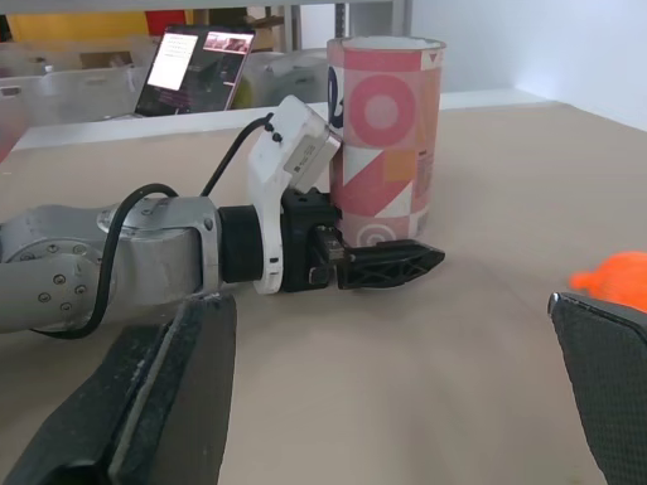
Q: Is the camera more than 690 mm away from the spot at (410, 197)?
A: no
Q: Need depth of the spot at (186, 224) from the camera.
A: 271 mm
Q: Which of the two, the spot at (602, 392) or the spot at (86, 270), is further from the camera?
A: the spot at (86, 270)
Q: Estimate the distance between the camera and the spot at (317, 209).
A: 294 mm
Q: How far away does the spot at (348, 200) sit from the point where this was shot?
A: 305 mm
